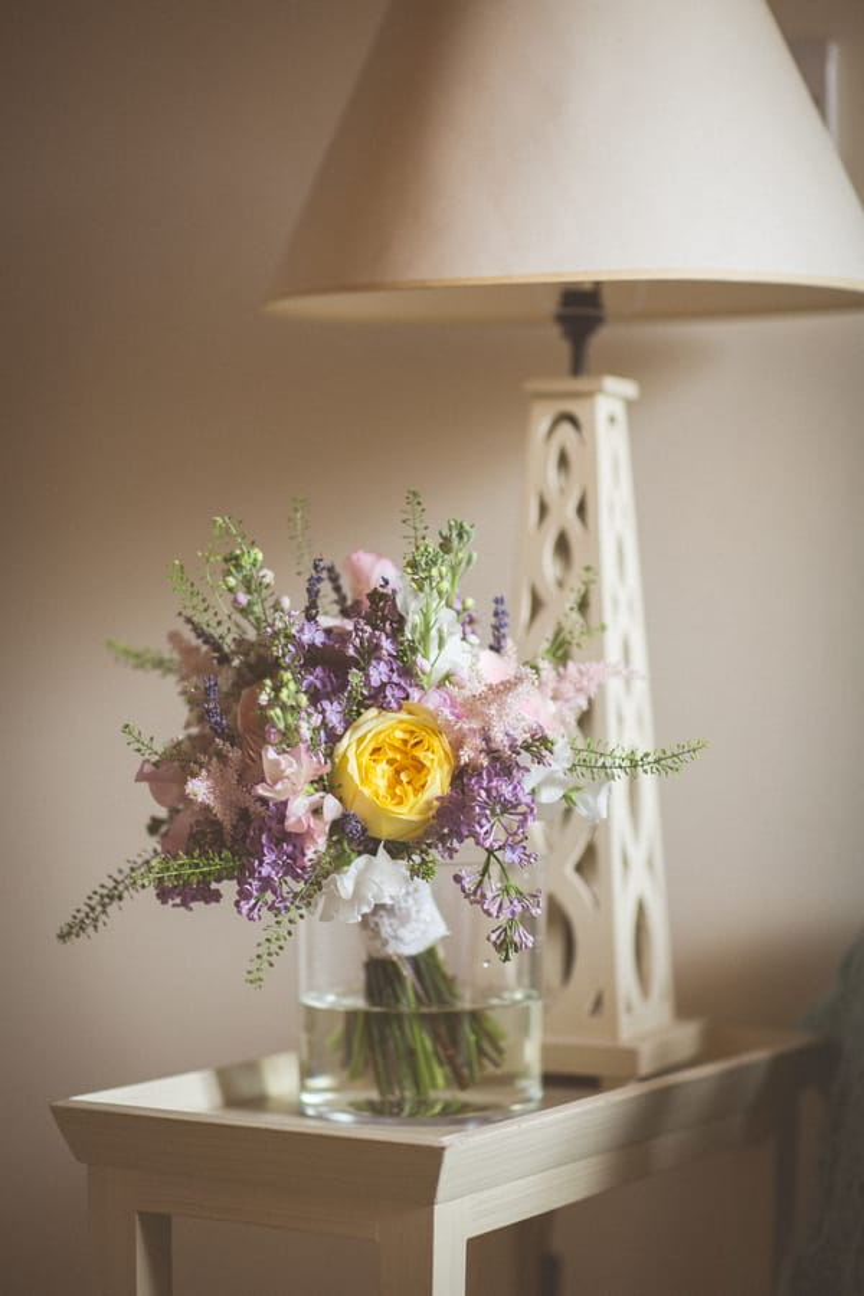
For this image, determine the depth of the flower bouquet.
[A] 242 cm
[B] 145 cm
[B] 145 cm
Say the depth of the glass vase.
[A] 106 cm
[B] 156 cm
[B] 156 cm
Let me know the depth of the lamp base.
[A] 168 cm
[B] 693 cm
[C] 342 cm
[D] 1407 cm
[A] 168 cm
Which is the closer of the two, the spot at pixel 830,913 or the spot at pixel 294,866?
[A] the spot at pixel 830,913
[B] the spot at pixel 294,866
[B] the spot at pixel 294,866
The lace ribbon wrap or the spot at pixel 56,897: which one is nearer the camera?
[A] the lace ribbon wrap
[B] the spot at pixel 56,897
[A] the lace ribbon wrap
Say how far the glass vase at 418,1014 is from the lamp base at 625,1053.
[A] 45 cm
[B] 18 cm
[C] 29 cm
[B] 18 cm
Less than 300 cm between the lens and the spot at pixel 245,134?
[A] Yes
[B] No
[A] Yes
